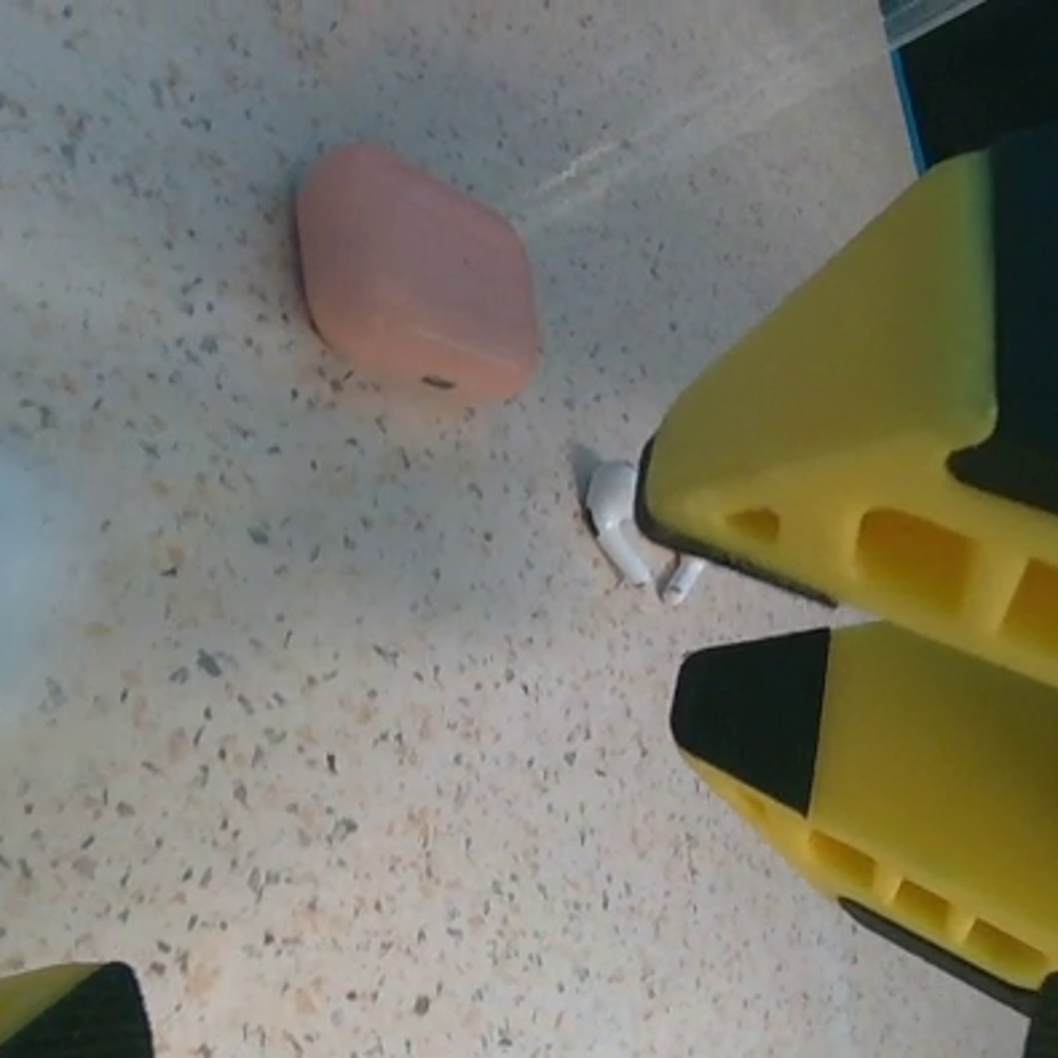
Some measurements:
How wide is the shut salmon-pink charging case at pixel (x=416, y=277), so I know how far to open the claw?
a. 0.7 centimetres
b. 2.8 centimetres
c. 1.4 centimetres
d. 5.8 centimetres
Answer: d.
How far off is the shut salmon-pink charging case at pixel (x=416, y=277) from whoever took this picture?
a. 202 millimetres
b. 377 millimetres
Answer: a.
